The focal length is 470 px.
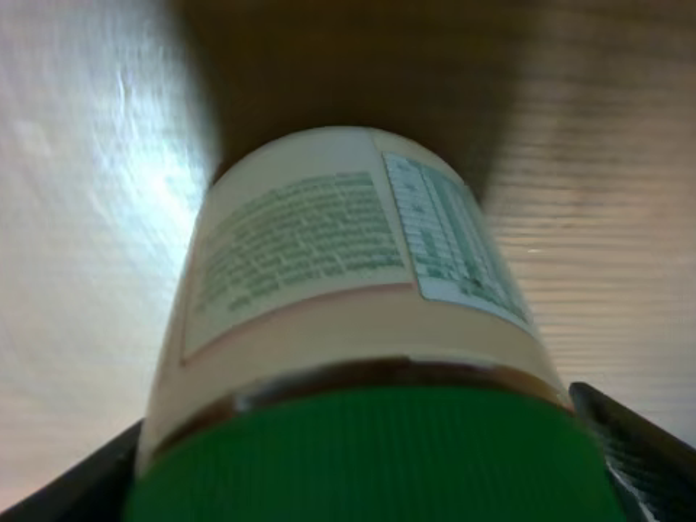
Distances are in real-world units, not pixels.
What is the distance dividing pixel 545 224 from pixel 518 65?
44 mm

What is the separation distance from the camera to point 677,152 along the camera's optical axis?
0.107 m

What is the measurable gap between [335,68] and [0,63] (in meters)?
0.060

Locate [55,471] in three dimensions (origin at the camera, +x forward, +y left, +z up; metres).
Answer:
(0.186, 0.113, -0.082)

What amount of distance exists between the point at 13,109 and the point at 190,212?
1.48 inches

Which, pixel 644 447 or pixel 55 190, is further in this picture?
pixel 55 190

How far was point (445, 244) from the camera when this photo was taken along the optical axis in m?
0.077

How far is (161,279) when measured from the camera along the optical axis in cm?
12.3

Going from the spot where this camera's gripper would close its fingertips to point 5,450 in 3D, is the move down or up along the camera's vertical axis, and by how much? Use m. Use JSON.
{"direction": "down", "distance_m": 0.033}

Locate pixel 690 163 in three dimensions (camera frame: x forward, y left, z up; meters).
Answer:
(0.109, -0.083, 0.024)

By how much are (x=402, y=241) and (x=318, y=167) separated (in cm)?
2.3

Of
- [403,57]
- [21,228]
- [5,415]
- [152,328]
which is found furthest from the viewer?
[5,415]

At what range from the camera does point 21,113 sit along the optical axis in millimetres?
92

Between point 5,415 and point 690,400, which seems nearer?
point 5,415

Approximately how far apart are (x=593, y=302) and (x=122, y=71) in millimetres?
137

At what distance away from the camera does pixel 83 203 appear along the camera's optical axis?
0.106 meters

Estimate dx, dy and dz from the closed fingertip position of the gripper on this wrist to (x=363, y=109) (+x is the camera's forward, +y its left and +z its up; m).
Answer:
(0.001, 0.001, 0.065)

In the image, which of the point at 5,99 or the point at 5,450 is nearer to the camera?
the point at 5,99

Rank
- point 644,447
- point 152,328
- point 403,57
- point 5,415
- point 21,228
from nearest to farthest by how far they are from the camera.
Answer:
1. point 644,447
2. point 403,57
3. point 21,228
4. point 152,328
5. point 5,415

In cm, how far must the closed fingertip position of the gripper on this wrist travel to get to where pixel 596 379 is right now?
11.8

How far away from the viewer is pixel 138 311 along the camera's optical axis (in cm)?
13.0

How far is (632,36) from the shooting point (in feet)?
0.290

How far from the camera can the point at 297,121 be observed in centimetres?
9.6

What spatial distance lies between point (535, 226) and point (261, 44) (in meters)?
0.079

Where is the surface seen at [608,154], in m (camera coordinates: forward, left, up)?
(0.106, -0.060, 0.025)

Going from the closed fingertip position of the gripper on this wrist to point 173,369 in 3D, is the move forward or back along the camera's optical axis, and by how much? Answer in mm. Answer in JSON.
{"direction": "back", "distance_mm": 23}

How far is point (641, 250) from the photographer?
12.8 cm
